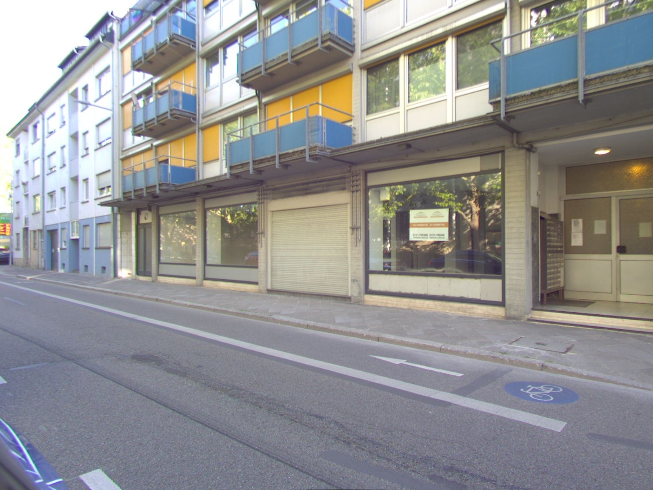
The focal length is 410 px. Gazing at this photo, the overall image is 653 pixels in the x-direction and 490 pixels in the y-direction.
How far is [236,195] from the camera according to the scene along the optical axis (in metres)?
14.5

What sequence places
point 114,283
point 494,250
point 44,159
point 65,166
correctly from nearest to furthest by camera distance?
point 494,250 < point 114,283 < point 65,166 < point 44,159

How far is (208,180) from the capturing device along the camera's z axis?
1379 cm

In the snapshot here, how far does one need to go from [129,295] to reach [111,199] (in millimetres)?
9571

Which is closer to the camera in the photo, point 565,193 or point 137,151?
point 565,193

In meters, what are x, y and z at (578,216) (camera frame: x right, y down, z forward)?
(5.79, -0.64, 9.10)

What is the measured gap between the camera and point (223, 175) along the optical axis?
43.1 feet

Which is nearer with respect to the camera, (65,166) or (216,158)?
(216,158)

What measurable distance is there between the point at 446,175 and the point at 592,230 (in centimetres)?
358

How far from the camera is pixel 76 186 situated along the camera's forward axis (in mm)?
28329

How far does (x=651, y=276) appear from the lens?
26.9ft

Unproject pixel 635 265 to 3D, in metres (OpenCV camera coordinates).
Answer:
(6.57, 0.42, 8.37)

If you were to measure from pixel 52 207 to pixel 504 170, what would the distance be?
3453 cm

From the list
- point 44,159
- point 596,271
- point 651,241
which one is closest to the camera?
point 651,241

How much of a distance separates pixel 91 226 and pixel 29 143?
17.8m

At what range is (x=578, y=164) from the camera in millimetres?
9087

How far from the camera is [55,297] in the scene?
1490cm

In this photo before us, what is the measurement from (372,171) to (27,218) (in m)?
39.4

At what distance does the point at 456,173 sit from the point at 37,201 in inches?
1513

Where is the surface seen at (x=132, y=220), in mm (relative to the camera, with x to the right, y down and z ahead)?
(-10192, -1266, 21959)

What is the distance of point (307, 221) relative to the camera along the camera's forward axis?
11.9m

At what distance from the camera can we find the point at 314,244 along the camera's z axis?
461 inches

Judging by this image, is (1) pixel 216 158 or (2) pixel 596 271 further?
(1) pixel 216 158
